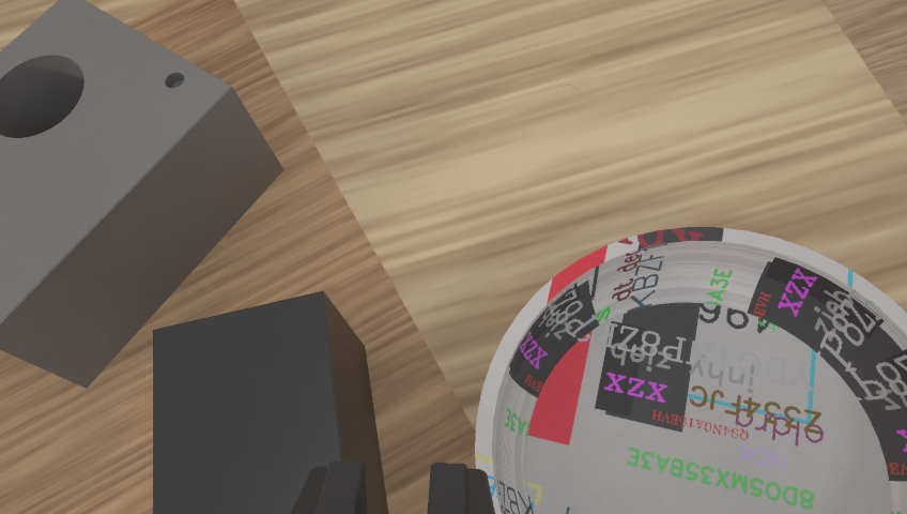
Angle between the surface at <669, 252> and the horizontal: 86 degrees
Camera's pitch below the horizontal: 63 degrees
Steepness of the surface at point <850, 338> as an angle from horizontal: 70 degrees
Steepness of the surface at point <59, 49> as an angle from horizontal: 2 degrees
